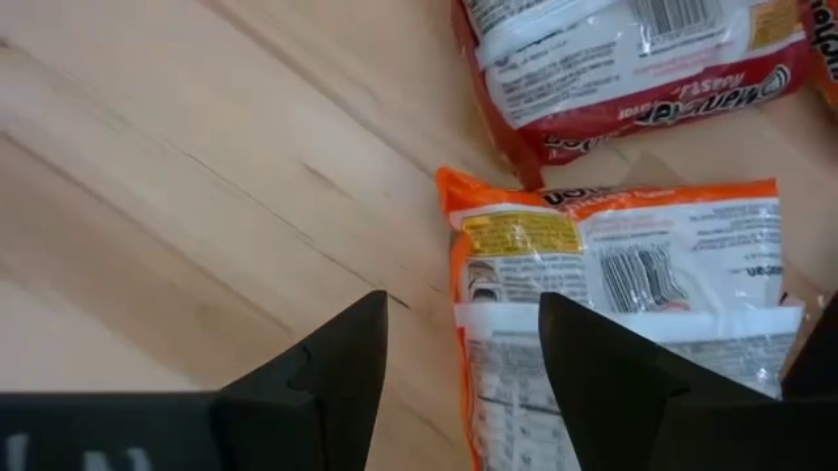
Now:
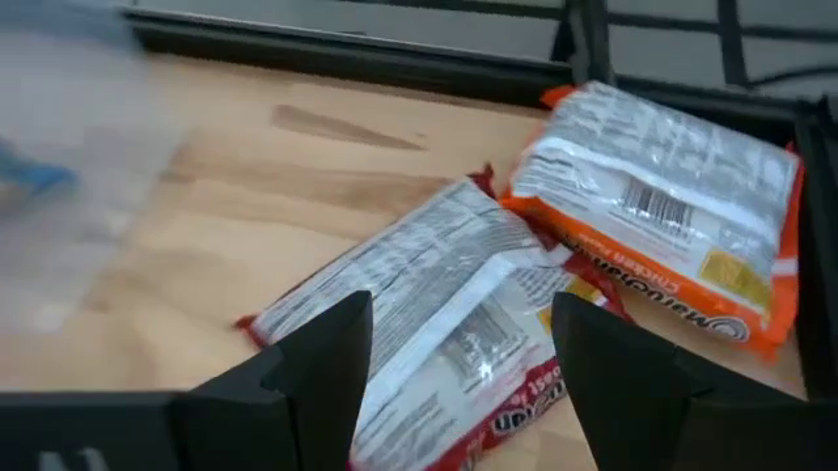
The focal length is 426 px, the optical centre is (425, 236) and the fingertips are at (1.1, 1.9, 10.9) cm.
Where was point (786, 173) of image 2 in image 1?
out of view
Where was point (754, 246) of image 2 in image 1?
out of view
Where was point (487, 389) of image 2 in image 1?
[659, 64]
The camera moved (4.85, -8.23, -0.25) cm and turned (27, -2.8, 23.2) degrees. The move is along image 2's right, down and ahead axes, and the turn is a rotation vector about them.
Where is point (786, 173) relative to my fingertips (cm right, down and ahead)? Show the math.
Match in image 1: out of view, so can't triangulate
Depth by eye ≈ 19.7 cm
Right of the camera ≈ 16.9 cm
Down from the camera ≈ -3.0 cm
Offset = (right, down, depth) − fingertips = (16.9, -3.0, 19.7) − (1.1, 1.9, 10.9) = (15.8, -4.9, 8.8) cm
Is that point where the fingertips would close? no
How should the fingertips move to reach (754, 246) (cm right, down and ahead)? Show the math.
Match in image 1: out of view, so can't triangulate
Depth by eye ≈ 17.9 cm
Right of the camera ≈ 14.0 cm
Down from the camera ≈ 0.4 cm
Offset = (right, down, depth) − fingertips = (14.0, 0.4, 17.9) − (1.1, 1.9, 10.9) = (12.9, -1.5, 7.0) cm
Is that point where the fingertips would close? no
